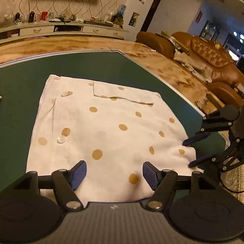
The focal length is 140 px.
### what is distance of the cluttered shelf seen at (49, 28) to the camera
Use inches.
Around 52.2 inches.

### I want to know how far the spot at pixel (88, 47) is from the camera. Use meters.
I'd estimate 0.526 meters.

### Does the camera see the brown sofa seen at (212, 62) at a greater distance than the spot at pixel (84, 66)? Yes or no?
Yes.

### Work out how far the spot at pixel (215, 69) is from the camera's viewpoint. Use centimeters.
The camera is 150.9 centimeters from the spot at pixel (215, 69).

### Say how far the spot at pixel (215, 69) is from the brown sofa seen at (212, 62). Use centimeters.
Best guess: 11.1 centimeters.

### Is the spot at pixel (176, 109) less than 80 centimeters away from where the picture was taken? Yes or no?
Yes.

